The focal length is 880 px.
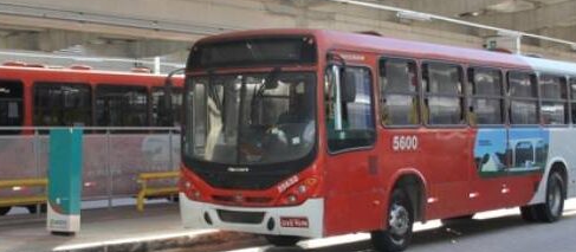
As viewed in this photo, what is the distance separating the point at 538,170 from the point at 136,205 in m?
8.33

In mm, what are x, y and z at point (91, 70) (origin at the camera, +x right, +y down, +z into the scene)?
(-4455, -1263, 19754)

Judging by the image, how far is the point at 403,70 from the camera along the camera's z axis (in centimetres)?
1335

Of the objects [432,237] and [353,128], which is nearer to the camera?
[353,128]

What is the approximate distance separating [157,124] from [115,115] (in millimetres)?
1399

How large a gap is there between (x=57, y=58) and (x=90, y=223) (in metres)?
16.3

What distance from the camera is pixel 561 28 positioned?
125 feet

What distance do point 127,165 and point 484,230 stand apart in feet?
24.0

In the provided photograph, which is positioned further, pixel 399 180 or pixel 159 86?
pixel 159 86

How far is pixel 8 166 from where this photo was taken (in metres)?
16.3

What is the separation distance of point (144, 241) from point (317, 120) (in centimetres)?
353

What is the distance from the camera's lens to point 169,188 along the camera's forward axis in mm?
19009

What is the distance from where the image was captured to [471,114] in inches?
591

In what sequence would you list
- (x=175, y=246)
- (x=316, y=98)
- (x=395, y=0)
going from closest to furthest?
1. (x=316, y=98)
2. (x=175, y=246)
3. (x=395, y=0)

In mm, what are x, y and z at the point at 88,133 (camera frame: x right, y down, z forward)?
(-4454, 159, 19399)

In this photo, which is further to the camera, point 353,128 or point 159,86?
point 159,86

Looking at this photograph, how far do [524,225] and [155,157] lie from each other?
771 cm

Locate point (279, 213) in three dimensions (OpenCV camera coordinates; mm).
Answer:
(-110, 1142, 11519)

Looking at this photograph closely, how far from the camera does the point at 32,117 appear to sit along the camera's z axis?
18.2m

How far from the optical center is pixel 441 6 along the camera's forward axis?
93.3 ft

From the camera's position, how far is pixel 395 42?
43.5 ft

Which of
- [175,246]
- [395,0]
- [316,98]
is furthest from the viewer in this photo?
[395,0]

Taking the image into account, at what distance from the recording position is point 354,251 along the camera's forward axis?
13.4m
